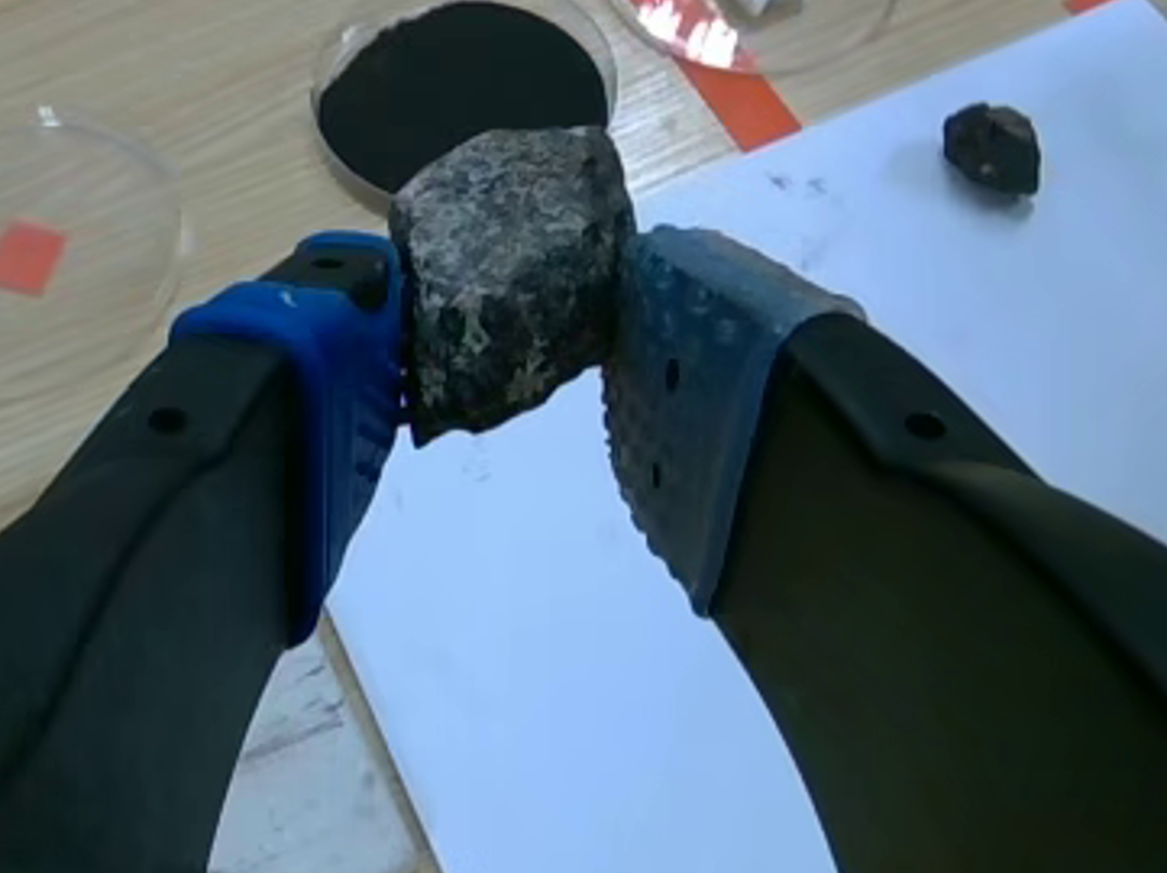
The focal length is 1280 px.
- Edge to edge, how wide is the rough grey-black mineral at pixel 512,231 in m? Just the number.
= 0.025
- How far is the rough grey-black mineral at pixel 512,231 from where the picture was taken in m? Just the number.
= 0.142
